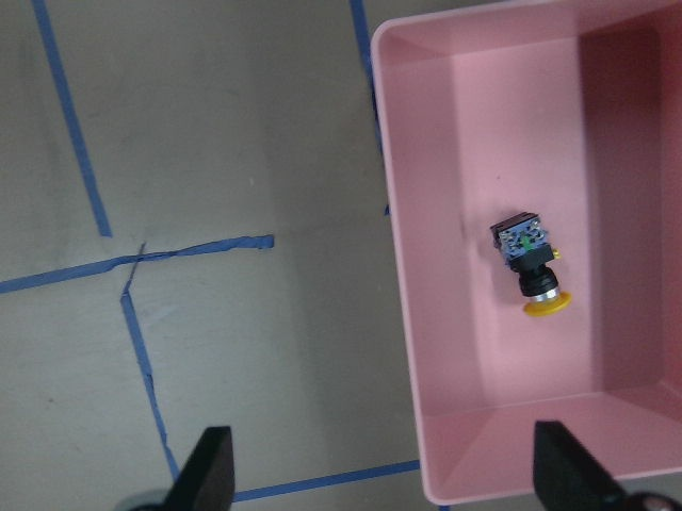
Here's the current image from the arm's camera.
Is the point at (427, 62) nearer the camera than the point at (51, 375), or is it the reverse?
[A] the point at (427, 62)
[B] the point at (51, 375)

[A]

